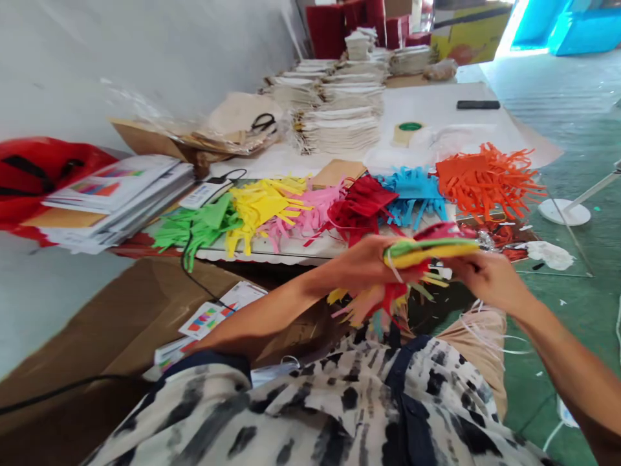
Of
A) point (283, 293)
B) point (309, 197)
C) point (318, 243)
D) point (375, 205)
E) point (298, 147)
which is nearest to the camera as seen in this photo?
point (283, 293)

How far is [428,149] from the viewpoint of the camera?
51.7cm

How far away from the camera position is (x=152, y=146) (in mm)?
775

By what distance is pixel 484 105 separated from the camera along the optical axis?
0.647 metres

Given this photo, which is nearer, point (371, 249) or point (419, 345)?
point (371, 249)

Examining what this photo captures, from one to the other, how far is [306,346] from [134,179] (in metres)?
0.781

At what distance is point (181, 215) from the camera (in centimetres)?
69.2

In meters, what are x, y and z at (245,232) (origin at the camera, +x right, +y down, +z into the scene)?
(-0.148, -0.003, 0.559)

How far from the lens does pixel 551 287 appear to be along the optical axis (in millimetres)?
818

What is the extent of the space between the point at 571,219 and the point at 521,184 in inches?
49.91

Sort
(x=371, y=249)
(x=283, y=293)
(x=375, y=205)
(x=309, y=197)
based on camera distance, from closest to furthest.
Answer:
(x=371, y=249), (x=283, y=293), (x=375, y=205), (x=309, y=197)

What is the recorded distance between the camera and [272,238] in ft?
1.717

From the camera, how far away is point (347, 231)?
46.6 centimetres

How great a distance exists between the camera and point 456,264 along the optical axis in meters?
0.231

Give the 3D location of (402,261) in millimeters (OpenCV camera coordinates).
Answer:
(97, 41, 201)

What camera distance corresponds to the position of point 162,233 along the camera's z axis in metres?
0.684

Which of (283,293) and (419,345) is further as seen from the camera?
(419,345)

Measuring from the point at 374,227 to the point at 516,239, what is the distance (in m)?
1.011

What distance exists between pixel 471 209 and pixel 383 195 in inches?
8.30

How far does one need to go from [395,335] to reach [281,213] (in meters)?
0.503

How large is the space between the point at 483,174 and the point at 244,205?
59.9 cm

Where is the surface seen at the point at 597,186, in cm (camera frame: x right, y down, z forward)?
(162.0, -36.4, 75.1)

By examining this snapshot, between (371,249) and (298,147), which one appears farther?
(298,147)
